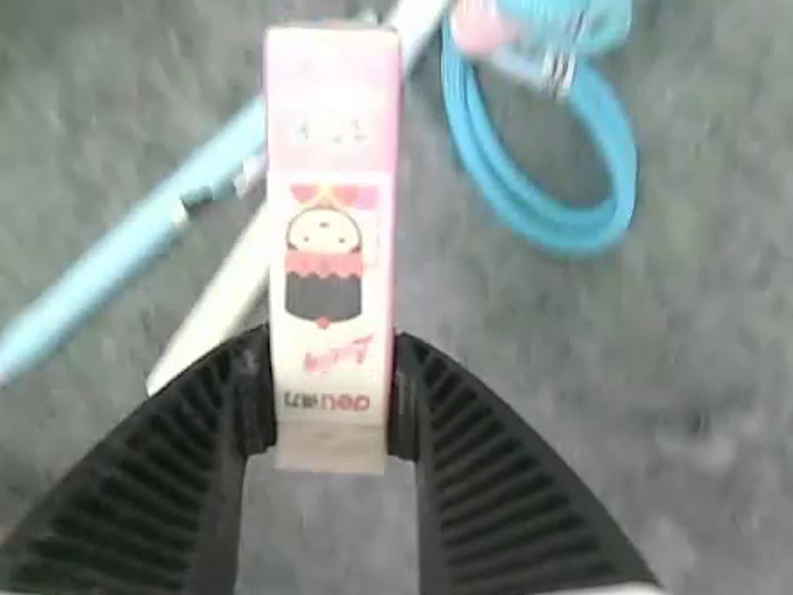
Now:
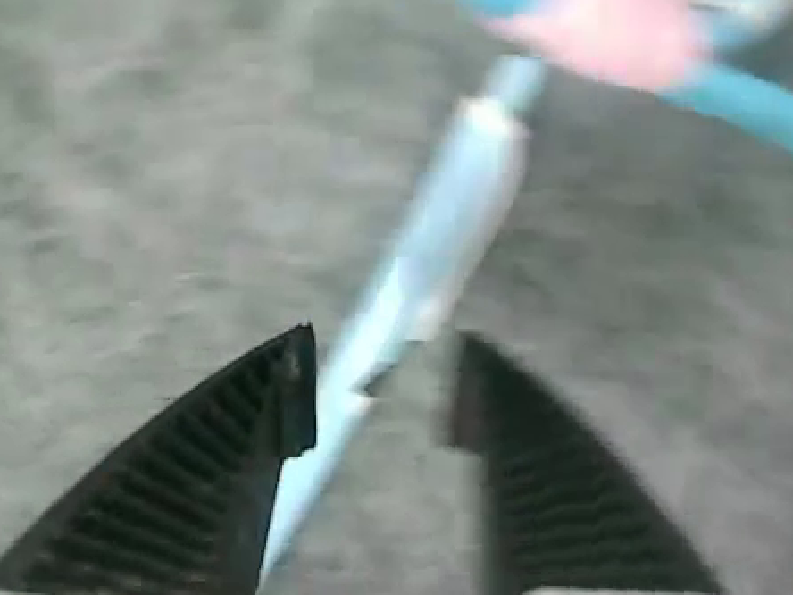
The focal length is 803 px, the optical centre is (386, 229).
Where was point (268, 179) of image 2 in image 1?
hidden
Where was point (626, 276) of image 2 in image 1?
[538, 279]
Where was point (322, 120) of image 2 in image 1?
hidden
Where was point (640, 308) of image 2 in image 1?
[542, 304]
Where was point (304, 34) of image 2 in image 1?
hidden
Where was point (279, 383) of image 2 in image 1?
on the gripper
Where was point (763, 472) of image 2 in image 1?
[595, 444]
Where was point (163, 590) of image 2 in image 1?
on the gripper
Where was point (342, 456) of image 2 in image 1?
hidden
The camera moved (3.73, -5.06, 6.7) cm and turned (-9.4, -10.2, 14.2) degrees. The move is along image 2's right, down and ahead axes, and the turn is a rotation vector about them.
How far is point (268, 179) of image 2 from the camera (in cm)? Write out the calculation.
Match in image 1: hidden, so can't triangulate
Estimated depth: about 15.8 cm
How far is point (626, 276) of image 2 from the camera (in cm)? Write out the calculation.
Match in image 1: (538, 279)
Lens distortion: small
With the camera's turn undone = (538, 279) rotated by (9.4, 10.2, -14.2) degrees = (685, 87)
Disparity in y = 87 - 276 = -189 px
Pixels from centre = 87 - 229 = -142 px
Depth = (focal length * move down - pixels from centre * move ahead) / disparity = (803 * (-5.06) - (-142) * 6.7) / (-189) = (-4063.18 - (-951.4)) / (-189) = -3111.78 / (-189) = 16.5 cm
